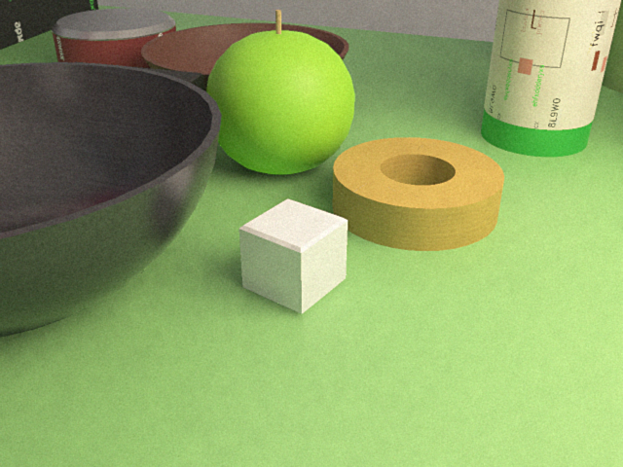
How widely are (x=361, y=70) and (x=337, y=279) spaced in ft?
0.905

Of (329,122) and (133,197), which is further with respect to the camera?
(329,122)

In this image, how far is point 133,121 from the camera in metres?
0.274

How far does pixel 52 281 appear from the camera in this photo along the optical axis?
0.549 feet

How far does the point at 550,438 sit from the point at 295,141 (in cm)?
16.1

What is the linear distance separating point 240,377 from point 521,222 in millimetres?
145

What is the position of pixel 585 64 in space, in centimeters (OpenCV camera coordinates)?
(13.2, -8.1, 30.9)

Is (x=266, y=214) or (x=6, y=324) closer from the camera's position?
(x=6, y=324)

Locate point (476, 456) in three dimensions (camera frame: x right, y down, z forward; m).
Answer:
(0.043, 0.058, 0.166)

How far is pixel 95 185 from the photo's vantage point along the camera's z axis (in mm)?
275

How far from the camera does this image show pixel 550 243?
0.846 ft

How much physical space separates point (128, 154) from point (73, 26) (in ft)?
0.688

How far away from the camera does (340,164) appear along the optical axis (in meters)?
0.278

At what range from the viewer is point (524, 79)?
31.8cm

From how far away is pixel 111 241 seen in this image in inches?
6.73

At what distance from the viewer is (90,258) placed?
0.170 m

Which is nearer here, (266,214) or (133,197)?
(133,197)

